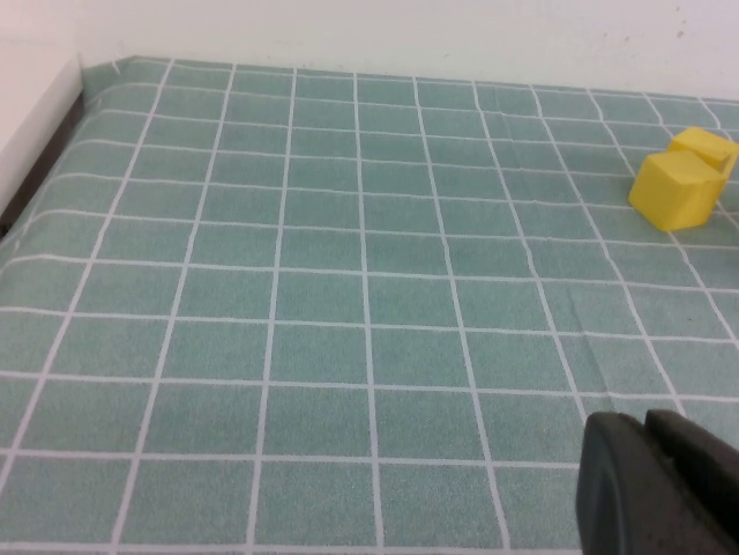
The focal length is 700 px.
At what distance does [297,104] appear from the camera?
52.6cm

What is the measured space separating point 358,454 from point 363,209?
18.0 centimetres

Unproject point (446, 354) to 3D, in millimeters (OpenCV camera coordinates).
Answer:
(36, 34, 340)

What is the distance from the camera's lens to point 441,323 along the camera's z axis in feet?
1.172

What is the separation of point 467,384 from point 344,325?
0.067m

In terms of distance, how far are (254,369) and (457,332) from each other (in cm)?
10.3

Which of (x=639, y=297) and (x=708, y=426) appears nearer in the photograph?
(x=708, y=426)

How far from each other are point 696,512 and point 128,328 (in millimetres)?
294

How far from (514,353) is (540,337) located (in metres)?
0.020

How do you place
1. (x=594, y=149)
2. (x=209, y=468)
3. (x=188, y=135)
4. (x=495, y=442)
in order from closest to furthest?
(x=209, y=468) < (x=495, y=442) < (x=188, y=135) < (x=594, y=149)

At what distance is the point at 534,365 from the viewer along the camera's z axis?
1.116 ft

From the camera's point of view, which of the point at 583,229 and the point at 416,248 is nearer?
the point at 416,248

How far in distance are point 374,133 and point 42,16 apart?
10.87 inches

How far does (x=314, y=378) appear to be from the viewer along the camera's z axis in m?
0.321

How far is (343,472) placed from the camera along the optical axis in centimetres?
28.5

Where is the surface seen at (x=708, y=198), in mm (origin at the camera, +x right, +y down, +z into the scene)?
(205, -53, 431)

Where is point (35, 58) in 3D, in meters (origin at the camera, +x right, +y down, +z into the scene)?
(-0.256, -0.172, 0.538)

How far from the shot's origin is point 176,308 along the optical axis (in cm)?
34.8

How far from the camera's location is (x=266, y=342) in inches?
13.20

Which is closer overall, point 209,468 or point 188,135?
point 209,468

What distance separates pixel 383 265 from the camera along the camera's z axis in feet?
1.276

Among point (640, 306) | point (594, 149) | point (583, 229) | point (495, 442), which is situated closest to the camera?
point (495, 442)

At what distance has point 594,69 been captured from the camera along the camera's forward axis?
58.9 cm
